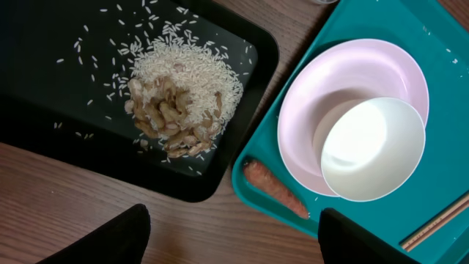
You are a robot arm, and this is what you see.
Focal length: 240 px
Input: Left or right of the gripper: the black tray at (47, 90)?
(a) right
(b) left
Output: (b) left
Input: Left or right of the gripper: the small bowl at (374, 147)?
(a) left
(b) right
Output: (b) right
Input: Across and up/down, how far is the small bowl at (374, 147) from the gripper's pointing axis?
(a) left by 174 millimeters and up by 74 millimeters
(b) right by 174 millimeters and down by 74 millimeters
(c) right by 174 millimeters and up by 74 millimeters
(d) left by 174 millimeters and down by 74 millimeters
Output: (b) right by 174 millimeters and down by 74 millimeters
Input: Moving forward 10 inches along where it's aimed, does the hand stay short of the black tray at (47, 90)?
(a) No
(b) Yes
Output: (a) No
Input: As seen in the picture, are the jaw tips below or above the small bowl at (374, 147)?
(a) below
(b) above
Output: (a) below
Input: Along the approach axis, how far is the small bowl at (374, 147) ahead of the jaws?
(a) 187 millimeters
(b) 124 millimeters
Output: (a) 187 millimeters
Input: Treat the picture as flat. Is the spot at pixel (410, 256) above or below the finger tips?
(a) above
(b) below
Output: (b) below
